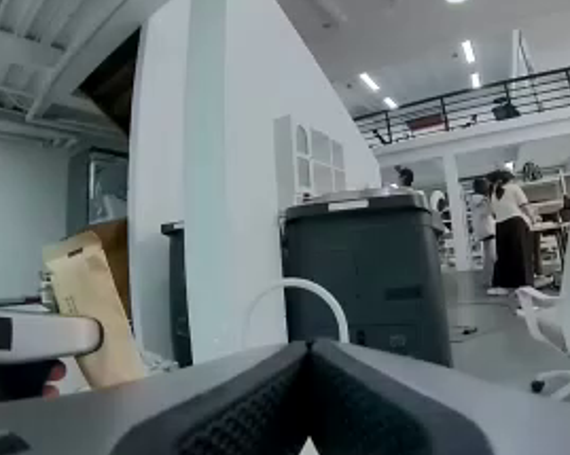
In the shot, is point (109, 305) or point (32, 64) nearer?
point (109, 305)

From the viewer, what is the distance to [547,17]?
3.865 m

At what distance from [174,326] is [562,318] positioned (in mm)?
1665

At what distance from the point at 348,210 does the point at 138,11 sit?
1.828 m

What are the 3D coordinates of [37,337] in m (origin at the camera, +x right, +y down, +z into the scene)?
(-0.151, 0.070, 0.170)

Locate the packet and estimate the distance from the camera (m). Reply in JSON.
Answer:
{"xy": [92, 301], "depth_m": 0.208}

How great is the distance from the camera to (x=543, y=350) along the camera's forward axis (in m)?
1.695

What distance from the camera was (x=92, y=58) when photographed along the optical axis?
81.77 inches

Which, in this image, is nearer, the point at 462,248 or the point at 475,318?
the point at 475,318

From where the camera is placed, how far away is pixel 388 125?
6033 millimetres

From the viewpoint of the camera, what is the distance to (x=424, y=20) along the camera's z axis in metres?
4.959

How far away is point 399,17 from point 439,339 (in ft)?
20.930

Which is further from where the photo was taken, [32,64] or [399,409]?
[32,64]

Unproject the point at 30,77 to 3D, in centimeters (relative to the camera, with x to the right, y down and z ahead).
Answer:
(-251.0, -137.4, 249.9)

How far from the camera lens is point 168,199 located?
1.833 m

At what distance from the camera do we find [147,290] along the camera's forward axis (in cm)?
167.8

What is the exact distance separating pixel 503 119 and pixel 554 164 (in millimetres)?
1439

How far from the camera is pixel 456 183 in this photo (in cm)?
530.4
